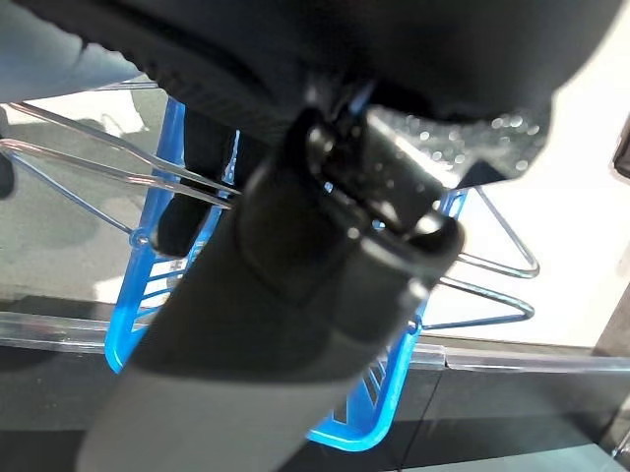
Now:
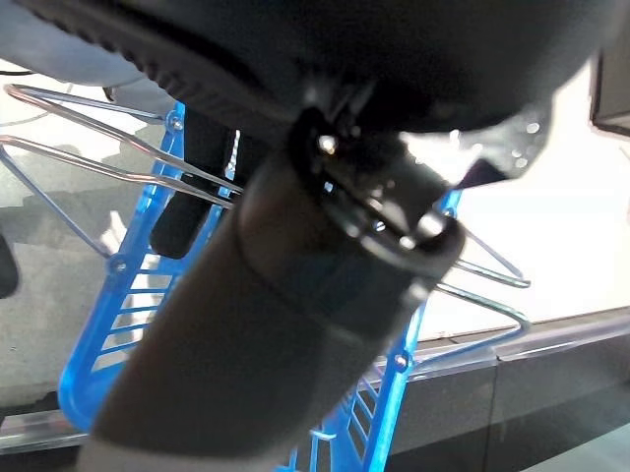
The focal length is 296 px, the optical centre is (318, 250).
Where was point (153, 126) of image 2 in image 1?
hidden
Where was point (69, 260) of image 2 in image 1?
[64, 178]
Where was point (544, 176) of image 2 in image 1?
[549, 207]
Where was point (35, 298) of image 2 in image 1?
[27, 207]
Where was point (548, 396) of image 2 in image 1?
[483, 409]
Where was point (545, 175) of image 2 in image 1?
[550, 206]
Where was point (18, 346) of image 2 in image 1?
[4, 248]
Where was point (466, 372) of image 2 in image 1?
[412, 369]
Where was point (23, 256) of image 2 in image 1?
[21, 164]
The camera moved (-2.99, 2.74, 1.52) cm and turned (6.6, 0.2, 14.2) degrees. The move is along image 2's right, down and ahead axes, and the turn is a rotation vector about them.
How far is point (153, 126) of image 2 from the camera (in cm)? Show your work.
Same point in image 1: hidden, so can't triangulate
Depth by eye ≈ 46.2 cm
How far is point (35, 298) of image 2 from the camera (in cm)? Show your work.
Same point in image 1: (27, 207)
Lens distortion: small
Corrected for the turn = (27, 207) rotated by (-6.6, -0.2, -14.2) degrees = (26, 314)
Disparity in y = 314 − 298 = 16 px
Pixels from centre = 314 − 250 = 64 px
Depth = (focal length × move down − pixels from centre × move ahead) / disparity = (296 × 2.74 − 64 × 1.52) / 16 = (811.04 − 97.28) / 16 = 713.76 / 16 = 44.6 cm
